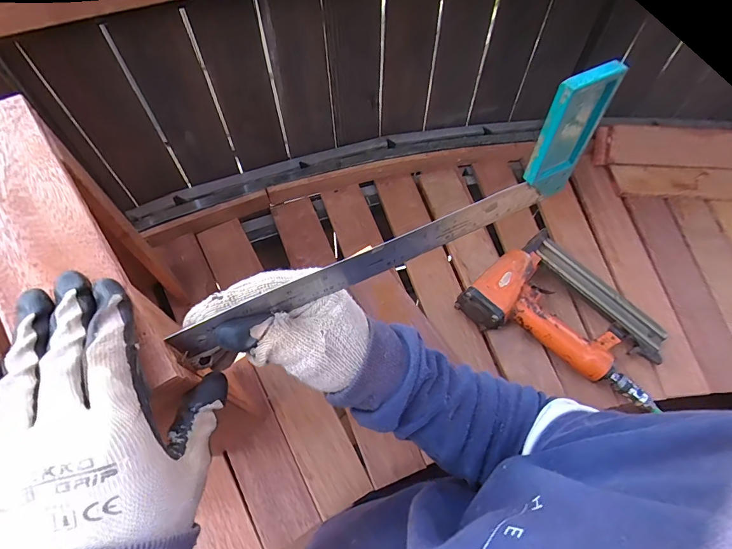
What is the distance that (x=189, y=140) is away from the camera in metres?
0.54

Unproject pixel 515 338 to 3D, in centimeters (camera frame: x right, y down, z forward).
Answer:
(19.9, 8.6, 51.9)

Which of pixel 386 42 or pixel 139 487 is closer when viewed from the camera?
pixel 139 487

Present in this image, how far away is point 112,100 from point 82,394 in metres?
0.42

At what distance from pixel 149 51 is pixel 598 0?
62.0 centimetres

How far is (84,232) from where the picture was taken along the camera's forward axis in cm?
24.7

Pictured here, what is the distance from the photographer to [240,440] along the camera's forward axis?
18.08 inches

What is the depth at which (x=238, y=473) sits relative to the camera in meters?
0.45

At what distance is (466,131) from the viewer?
0.69 meters

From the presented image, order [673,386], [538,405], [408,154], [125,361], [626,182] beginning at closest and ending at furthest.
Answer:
[125,361] < [538,405] < [673,386] < [408,154] < [626,182]

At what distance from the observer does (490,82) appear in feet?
2.11

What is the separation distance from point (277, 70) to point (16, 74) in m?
0.27

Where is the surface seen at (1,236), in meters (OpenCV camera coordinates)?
(-0.226, -0.023, 0.243)

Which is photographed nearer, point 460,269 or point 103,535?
point 103,535

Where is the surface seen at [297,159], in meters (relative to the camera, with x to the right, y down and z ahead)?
(-0.110, -0.185, 0.625)

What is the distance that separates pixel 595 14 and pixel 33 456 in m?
0.79

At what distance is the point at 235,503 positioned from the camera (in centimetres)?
43.3

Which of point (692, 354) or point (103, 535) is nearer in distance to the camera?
point (103, 535)

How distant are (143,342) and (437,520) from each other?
250mm

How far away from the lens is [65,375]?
18.8cm

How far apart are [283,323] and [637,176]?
2.471ft

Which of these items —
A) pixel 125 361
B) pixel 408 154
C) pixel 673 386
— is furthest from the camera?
pixel 408 154

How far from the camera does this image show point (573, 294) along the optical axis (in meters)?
0.54
